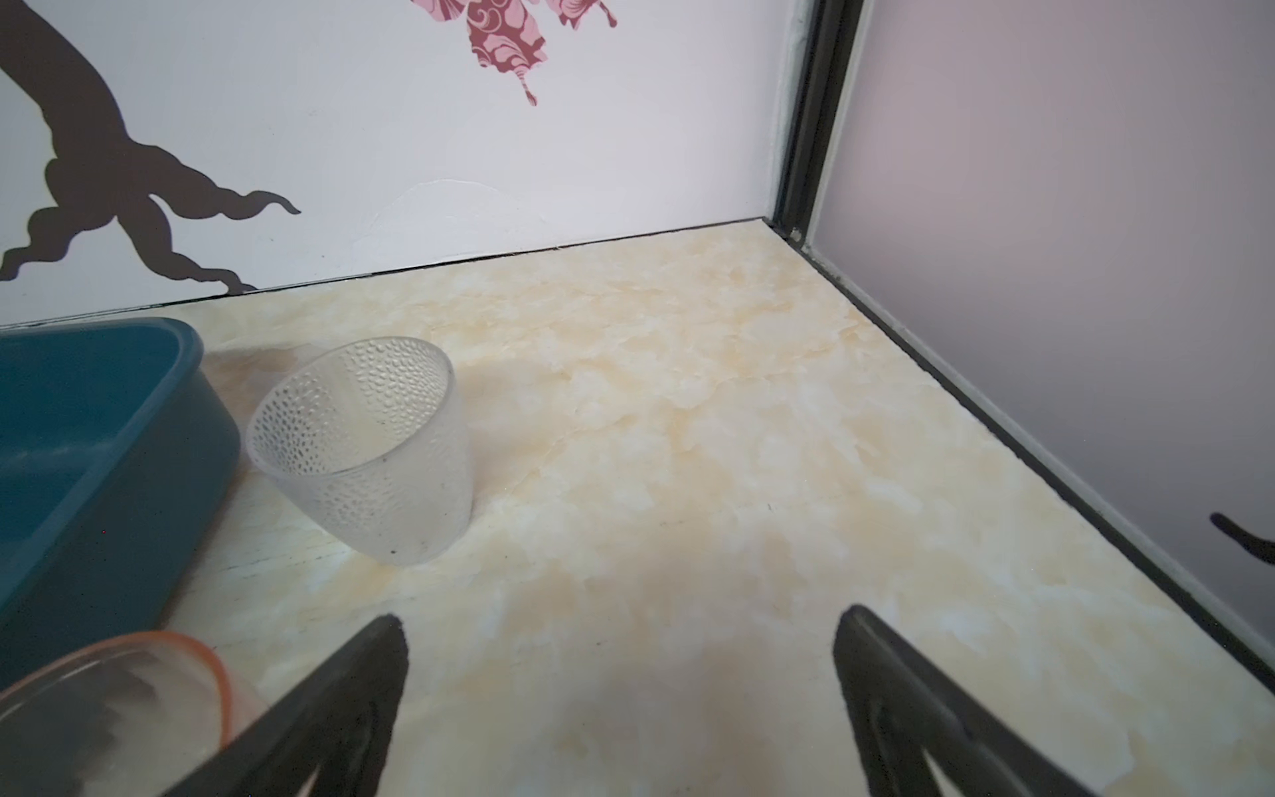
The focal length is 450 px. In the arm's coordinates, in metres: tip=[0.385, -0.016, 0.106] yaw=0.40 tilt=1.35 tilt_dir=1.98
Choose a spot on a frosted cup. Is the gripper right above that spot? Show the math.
Frosted cup: pixel (378, 502)
Spot straight below the gripper: (631, 760)
Offset right in the picture: about -0.086 m
Offset up in the picture: about 0.056 m
Picture right, in the arm's axes = (cos(yaw), sin(yaw)) = (cos(0.40), sin(0.40)) = (0.921, 0.389)
Picture up, in the arm's axes = (-sin(yaw), cos(yaw)) = (-0.389, 0.921)
Move = offset right * picture right + offset up * picture up = -0.086 * (0.921, 0.389) + 0.056 * (-0.389, 0.921) = (-0.101, 0.018) m
New position = tip + move = (0.385, -0.016) + (-0.101, 0.018) = (0.284, 0.002) m
Length of the move = sqrt((-0.101)^2 + 0.018^2) = 0.103 m
Lined up (within 0.02 m)? 0.103 >= 0.02, so no
